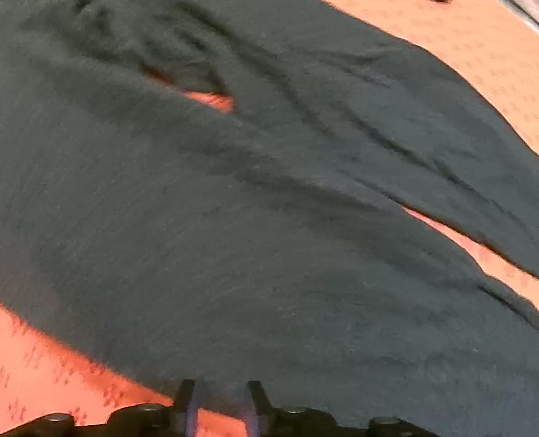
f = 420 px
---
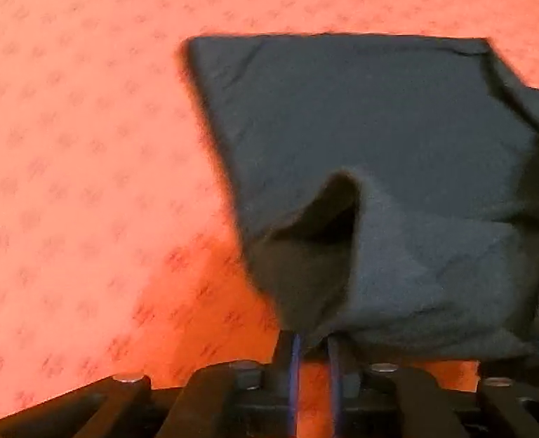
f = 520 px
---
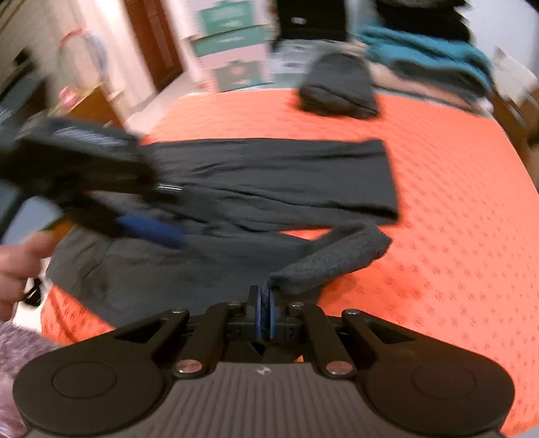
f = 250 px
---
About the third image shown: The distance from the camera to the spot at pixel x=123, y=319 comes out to 9.5 inches.
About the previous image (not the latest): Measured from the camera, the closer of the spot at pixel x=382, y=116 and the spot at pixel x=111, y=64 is the spot at pixel x=111, y=64.
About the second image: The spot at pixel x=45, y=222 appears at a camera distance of 9.7 inches.
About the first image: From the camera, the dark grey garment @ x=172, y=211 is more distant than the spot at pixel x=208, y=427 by 1.2 inches.
